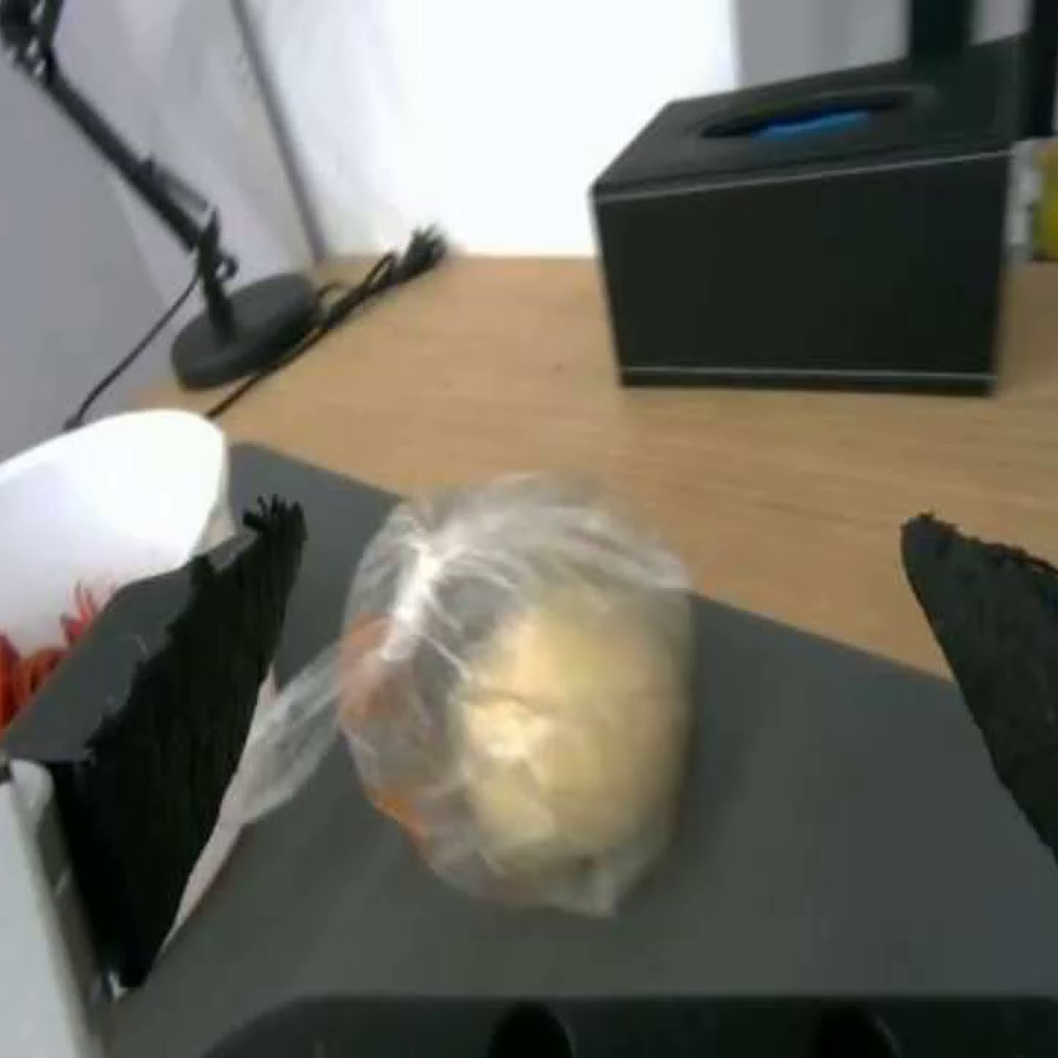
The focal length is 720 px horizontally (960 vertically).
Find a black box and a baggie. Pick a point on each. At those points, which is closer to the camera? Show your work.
Black box: pixel (811, 272), depth ≈ 34.6 cm
Baggie: pixel (525, 706), depth ≈ 21.4 cm
Depths: 21.4 < 34.6
Answer: baggie
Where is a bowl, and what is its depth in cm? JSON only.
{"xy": [25, 589], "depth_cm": 37.0}
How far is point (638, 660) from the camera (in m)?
0.226
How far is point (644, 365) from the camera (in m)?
0.424
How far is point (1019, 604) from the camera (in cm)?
9.7
